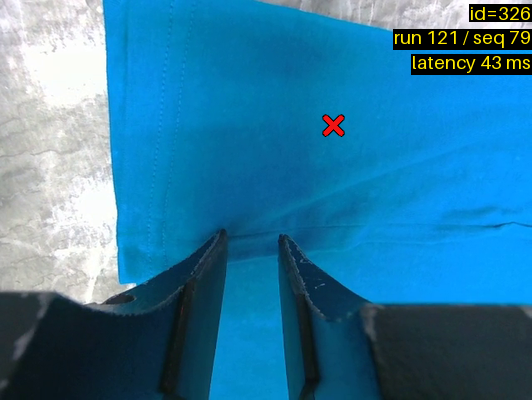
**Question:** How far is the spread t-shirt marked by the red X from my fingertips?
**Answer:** 6.3 cm

